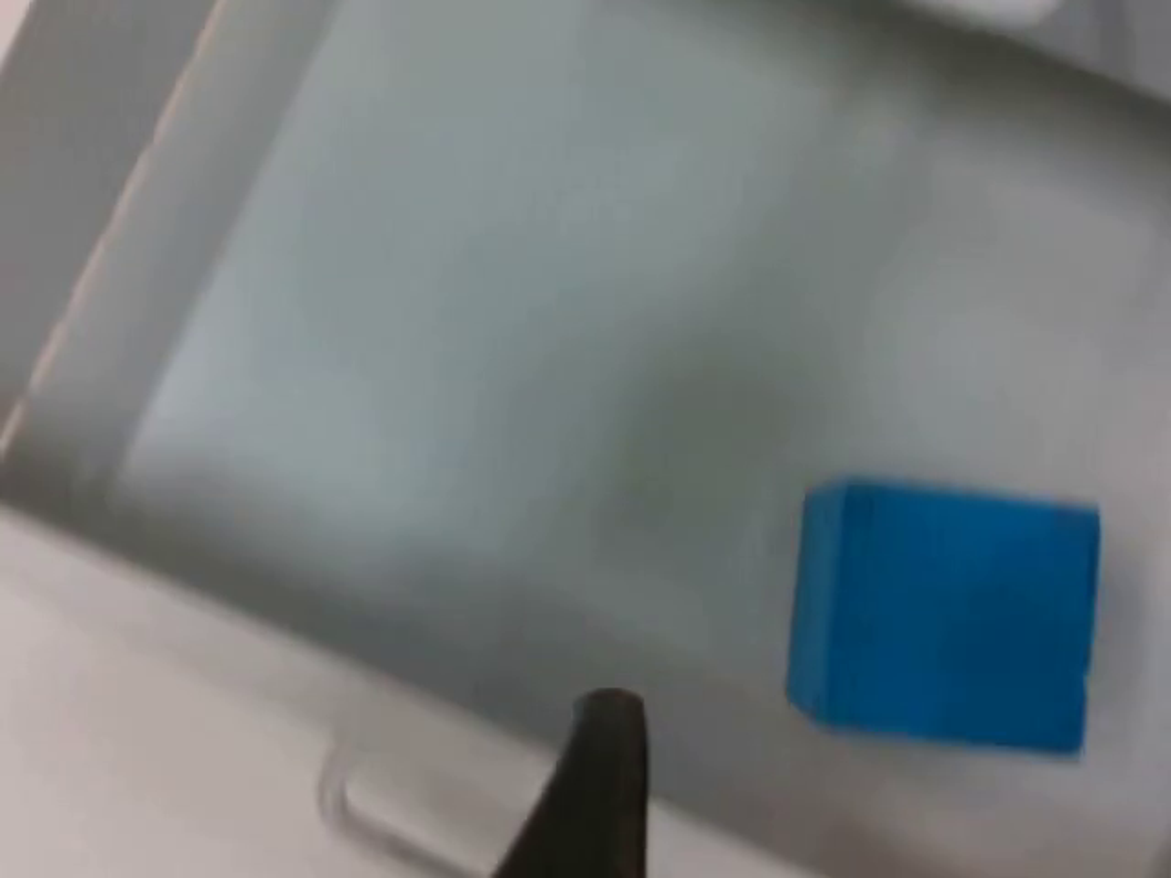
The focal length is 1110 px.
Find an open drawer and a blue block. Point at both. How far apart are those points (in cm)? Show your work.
Open drawer: at (456, 328), depth ≈ 28.2 cm
Blue block: at (946, 615), depth ≈ 22.1 cm
Difference in the image plane ≈ 12.2 cm
Depth difference = 28.2 - 22.1 = 6.1 cm
Straight-line distance = √(difference in the image plane² + depth difference²) = √(12.2² + 6.1²) = 13.6 cm
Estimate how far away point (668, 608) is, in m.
0.269
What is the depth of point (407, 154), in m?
0.290
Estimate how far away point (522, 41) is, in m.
0.294
